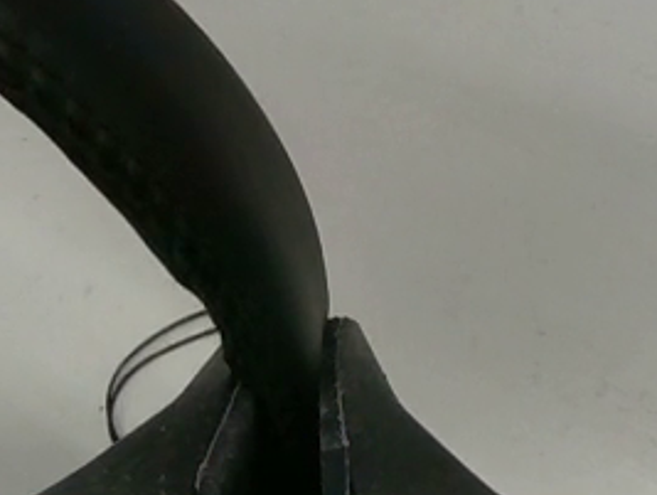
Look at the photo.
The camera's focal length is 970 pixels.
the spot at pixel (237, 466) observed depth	9.1cm
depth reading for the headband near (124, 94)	8.9cm
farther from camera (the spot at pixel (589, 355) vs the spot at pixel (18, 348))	the spot at pixel (18, 348)
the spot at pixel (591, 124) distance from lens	49.2cm
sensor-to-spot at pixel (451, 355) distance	48.0cm
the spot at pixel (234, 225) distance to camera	9.7cm
